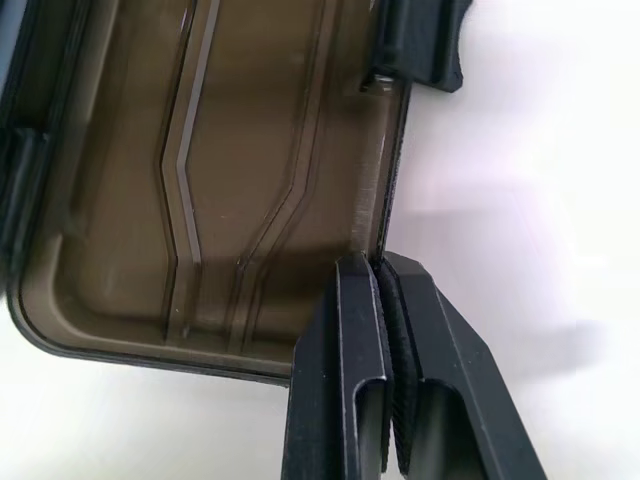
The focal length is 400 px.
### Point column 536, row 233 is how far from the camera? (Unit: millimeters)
About 109 mm.

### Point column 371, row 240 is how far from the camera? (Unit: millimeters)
About 98 mm.

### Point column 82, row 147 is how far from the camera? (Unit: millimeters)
About 107 mm.

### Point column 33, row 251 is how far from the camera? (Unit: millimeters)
About 101 mm.

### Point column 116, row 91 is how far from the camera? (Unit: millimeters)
About 109 mm.

